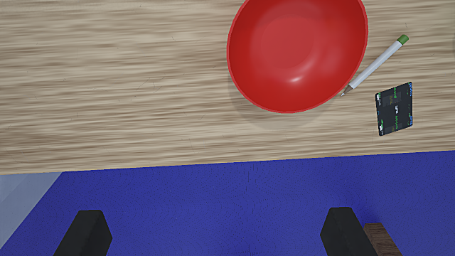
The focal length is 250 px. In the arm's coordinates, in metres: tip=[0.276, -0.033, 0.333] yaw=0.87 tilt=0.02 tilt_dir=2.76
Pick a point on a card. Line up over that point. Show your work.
Card: pixel (394, 109)
Going straight down, the gripper lands at: (219, 50)
Gap right in the picture ≈ 0.283 m
Gap up in the picture ≈ -0.088 m
Picture right, in the arm's axes = (cos(yaw), sin(yaw)) = (cos(0.87), sin(0.87)) = (0.645, 0.764)
Picture up, in the arm's axes = (-sin(yaw), cos(yaw)) = (-0.764, 0.645)
Move = gap right × picture right + gap up × picture up = 0.283 × (0.645, 0.764) + (-0.088) × (-0.764, 0.645) = (0.250, 0.159) m
Target = tip + move = (0.276, -0.033) + (0.250, 0.159) = (0.526, 0.126) m
Distance to move = √(0.250² + 0.159²) = 0.296 m
Lined up before the move (within 0.02 m)? 0.296 ≥ 0.02, so no
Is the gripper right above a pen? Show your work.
Pen: pixel (377, 62)
Going straight down, the gripper lands at: (219, 50)
Gap right in the picture ≈ 0.222 m
Gap up in the picture ≈ -0.012 m
Picture right, in the arm's axes = (cos(yaw), sin(yaw)) = (cos(0.87), sin(0.87)) = (0.645, 0.764)
Picture up, in the arm's axes = (-sin(yaw), cos(yaw)) = (-0.764, 0.645)
Move = gap right × picture right + gap up × picture up = 0.222 × (0.645, 0.764) + (-0.012) × (-0.764, 0.645) = (0.152, 0.162) m
Target = tip + move = (0.276, -0.033) + (0.152, 0.162) = (0.428, 0.129) m
Distance to move = √(0.152² + 0.162²) = 0.222 m
Lined up (within 0.02 m)? 0.222 ≥ 0.02, so no
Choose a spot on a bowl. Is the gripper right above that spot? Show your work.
Bowl: pixel (296, 51)
Going straight down, the gripper lands at: (219, 50)
Gap right in the picture ≈ 0.107 m
Gap up in the picture ≈ 0.001 m
Picture right, in the arm's axes = (cos(yaw), sin(yaw)) = (cos(0.87), sin(0.87)) = (0.645, 0.764)
Picture up, in the arm's axes = (-sin(yaw), cos(yaw)) = (-0.764, 0.645)
Move = gap right × picture right + gap up × picture up = 0.107 × (0.645, 0.764) + 0.001 × (-0.764, 0.645) = (0.068, 0.082) m
Target = tip + move = (0.276, -0.033) + (0.068, 0.082) = (0.344, 0.049) m
Distance to move = √(0.068² + 0.082²) = 0.107 m
Lined up (within 0.02 m)? 0.107 ≥ 0.02, so no
